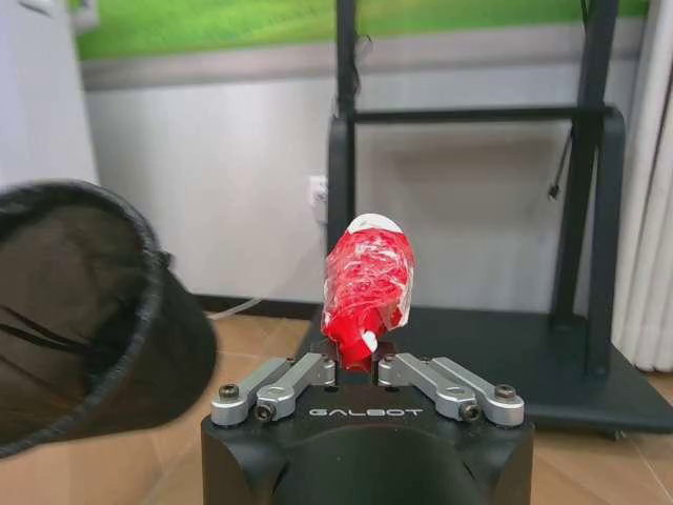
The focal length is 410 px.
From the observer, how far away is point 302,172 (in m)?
1.141

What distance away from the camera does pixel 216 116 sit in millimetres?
1152

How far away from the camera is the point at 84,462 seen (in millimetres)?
721

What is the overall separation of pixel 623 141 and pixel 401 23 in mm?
560

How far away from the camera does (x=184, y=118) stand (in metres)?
1.174

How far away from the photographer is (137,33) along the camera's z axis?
1133 millimetres

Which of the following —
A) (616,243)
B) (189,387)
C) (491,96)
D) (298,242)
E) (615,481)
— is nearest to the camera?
(189,387)

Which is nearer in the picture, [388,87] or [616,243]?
[616,243]

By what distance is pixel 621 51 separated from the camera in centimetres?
90.2

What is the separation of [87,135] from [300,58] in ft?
1.822

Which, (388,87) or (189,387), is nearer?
(189,387)

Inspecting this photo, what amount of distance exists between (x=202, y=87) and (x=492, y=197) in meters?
0.838

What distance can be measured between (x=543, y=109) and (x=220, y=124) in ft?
2.697

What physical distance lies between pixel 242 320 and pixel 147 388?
91.7 cm

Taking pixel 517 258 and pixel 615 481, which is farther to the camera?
pixel 517 258

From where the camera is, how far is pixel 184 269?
1.313m

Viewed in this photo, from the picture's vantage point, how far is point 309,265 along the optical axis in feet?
3.984

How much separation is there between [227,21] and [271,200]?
18.95 inches

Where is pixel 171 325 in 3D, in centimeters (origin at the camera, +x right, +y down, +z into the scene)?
(-14.5, 6.4, 37.2)

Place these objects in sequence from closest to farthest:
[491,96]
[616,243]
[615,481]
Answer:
[615,481] < [616,243] < [491,96]

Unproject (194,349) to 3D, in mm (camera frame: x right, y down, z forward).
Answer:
(-148, 101, 439)

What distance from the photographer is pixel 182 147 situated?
120.0cm

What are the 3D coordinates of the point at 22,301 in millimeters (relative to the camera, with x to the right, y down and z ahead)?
(-325, 48, 428)
